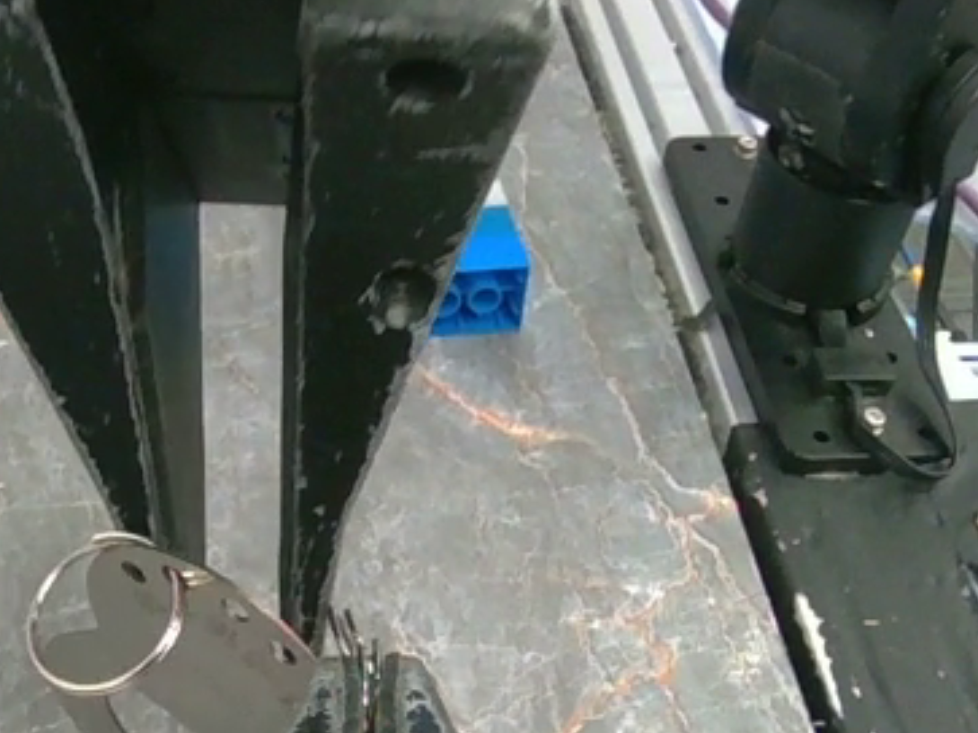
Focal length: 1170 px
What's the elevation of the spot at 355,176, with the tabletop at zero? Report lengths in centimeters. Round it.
roughly 24 centimeters
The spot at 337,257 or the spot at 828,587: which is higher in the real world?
the spot at 337,257
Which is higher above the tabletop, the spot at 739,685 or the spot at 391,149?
the spot at 391,149
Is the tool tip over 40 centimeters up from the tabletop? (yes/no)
no
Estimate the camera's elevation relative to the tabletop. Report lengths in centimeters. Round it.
roughly 31 centimeters
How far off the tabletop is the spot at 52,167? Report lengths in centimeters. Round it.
roughly 24 centimeters
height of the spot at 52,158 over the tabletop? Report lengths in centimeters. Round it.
roughly 24 centimeters
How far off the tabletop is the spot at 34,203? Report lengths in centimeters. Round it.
roughly 23 centimeters
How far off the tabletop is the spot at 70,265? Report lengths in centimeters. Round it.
roughly 23 centimeters
